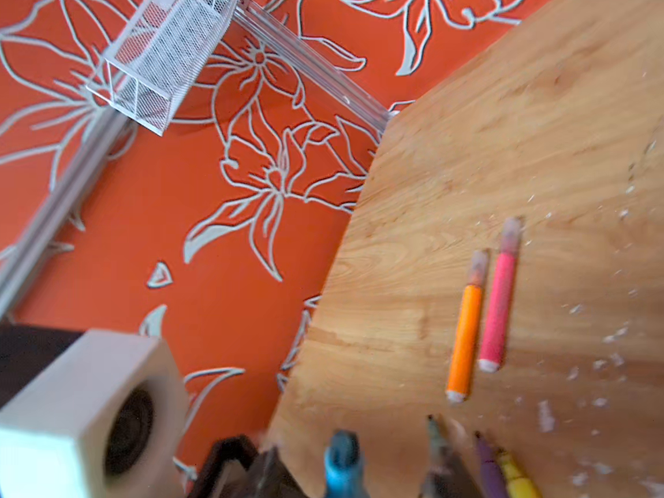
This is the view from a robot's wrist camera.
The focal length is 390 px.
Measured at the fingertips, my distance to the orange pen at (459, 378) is 26 cm.
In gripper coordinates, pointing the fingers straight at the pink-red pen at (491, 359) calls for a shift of 11 cm right and 13 cm down.
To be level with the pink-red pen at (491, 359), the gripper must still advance 18 cm.
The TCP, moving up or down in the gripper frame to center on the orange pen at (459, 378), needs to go 16 cm down.
